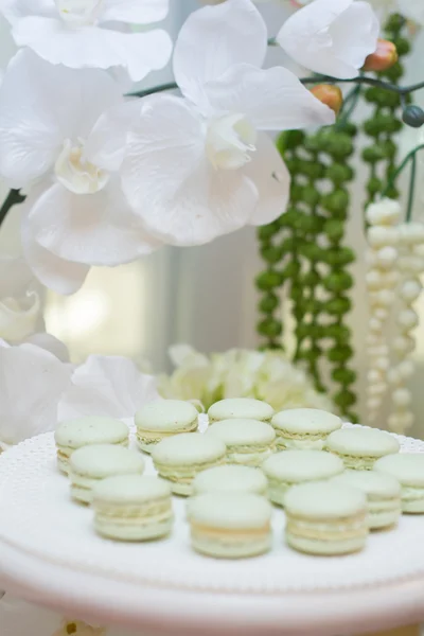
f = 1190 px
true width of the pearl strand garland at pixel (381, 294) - 2.0 centimeters
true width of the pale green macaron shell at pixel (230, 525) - 4.0 centimeters
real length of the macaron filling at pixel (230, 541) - 3.8 centimeters
